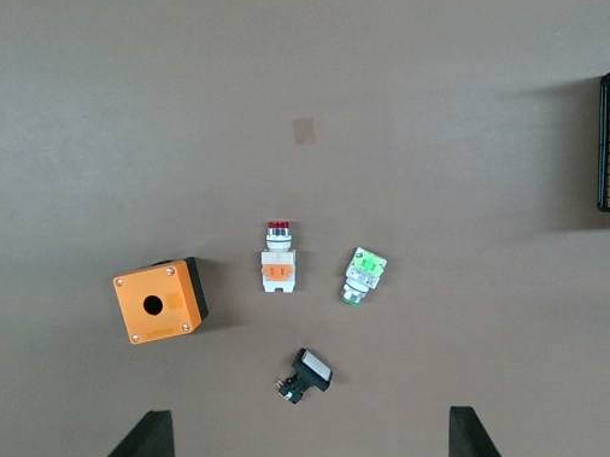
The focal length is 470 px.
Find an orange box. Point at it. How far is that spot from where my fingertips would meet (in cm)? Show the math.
Where the fingertips would meet: pixel (314, 419), depth ≈ 16.4 cm
Orange box: pixel (162, 300), depth ≈ 50.6 cm
Forward = object depth − fingertip depth = 50.6 − 16.4 = 34.2 cm
Right of the fingertips ≈ -18.7 cm
Down from the fingertips ≈ 0.1 cm
Straight-line distance = √(forward² + right² + down²) = √(34.2² + (-18.7)² + 0.1²) = 39.0 cm
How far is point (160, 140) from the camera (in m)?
0.546
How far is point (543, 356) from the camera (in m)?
0.582
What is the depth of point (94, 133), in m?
0.544
